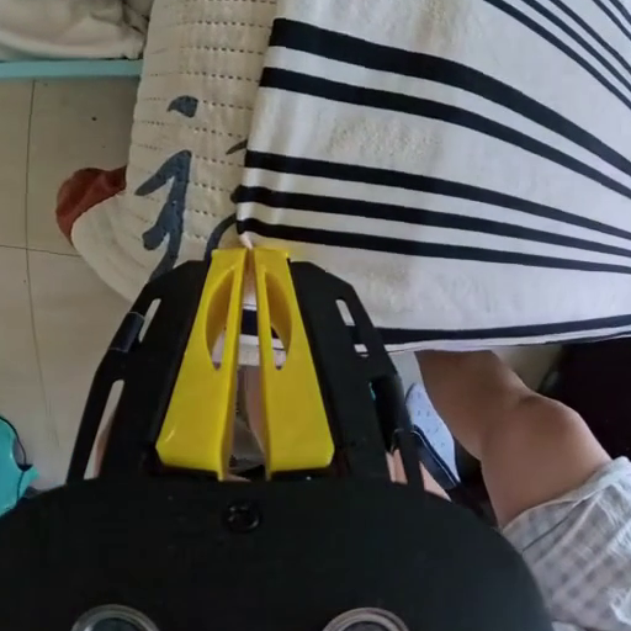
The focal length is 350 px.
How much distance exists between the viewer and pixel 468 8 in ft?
0.421

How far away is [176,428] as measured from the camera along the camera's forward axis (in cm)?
6.8

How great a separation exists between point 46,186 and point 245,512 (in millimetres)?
703

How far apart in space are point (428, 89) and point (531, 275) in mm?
145

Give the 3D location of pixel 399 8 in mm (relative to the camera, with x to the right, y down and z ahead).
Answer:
(50, -148, 127)

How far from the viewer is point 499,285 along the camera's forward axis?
0.684 feet

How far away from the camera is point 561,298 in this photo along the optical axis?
243 millimetres

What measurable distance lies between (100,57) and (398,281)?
1.179 feet

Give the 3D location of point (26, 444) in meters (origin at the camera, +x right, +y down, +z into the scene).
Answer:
(-0.799, 0.424, 0.751)

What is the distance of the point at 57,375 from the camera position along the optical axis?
682 mm

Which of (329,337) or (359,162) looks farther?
(359,162)

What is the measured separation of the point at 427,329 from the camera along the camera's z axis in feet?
0.680

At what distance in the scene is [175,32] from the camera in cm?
12.6

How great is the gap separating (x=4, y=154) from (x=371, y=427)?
2.467 ft

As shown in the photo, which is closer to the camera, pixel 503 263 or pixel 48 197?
pixel 503 263

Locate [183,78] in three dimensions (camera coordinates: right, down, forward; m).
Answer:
(-0.062, -0.115, 0.133)

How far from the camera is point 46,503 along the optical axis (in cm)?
4.5

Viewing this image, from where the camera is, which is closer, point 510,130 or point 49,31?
point 510,130

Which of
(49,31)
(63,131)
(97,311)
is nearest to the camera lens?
(49,31)

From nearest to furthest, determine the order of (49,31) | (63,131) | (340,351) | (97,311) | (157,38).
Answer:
(340,351)
(157,38)
(49,31)
(63,131)
(97,311)

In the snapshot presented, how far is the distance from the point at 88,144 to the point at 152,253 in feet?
1.679

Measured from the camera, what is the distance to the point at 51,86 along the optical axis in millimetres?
399

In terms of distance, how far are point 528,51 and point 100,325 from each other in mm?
806
